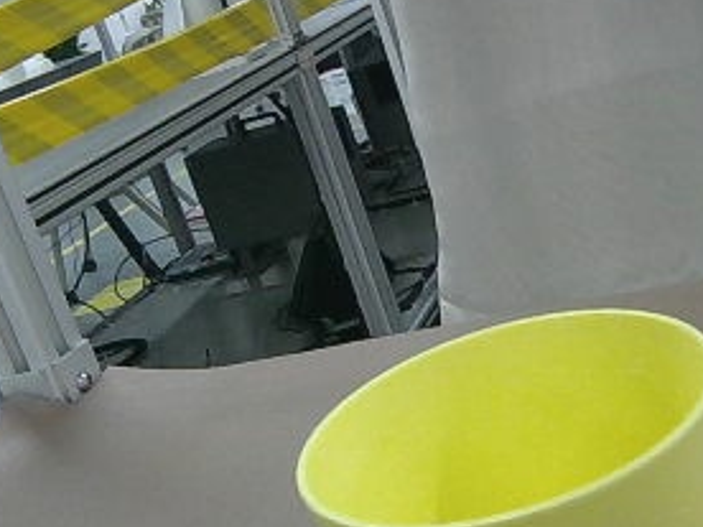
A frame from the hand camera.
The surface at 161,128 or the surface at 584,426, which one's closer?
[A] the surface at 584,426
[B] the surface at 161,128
A
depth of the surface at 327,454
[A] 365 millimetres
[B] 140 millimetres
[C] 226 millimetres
C
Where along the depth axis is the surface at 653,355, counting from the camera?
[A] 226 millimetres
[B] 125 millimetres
A
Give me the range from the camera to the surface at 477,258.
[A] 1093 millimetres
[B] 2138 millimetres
A
